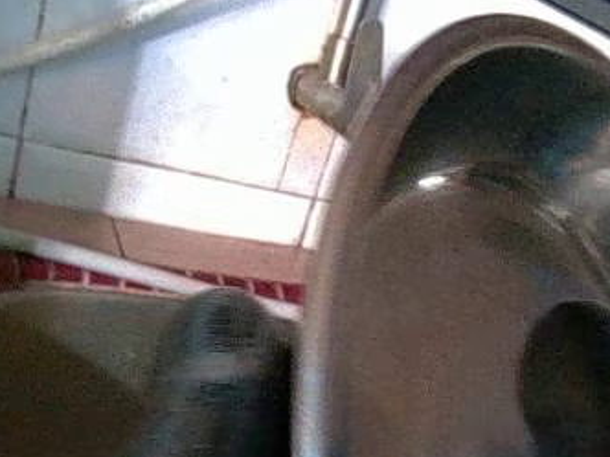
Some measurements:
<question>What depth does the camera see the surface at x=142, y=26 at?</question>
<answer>Around 0.427 metres</answer>
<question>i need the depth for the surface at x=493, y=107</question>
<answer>Around 0.156 metres</answer>
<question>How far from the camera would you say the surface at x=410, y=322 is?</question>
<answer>Around 0.135 metres</answer>
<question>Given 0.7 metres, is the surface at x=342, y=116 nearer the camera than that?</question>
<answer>Yep</answer>
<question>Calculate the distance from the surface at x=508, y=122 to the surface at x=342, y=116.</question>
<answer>Around 0.263 metres</answer>
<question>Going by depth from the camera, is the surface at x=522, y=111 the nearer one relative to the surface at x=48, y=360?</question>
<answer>Yep</answer>
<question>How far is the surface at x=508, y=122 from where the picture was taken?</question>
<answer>Around 0.162 metres</answer>
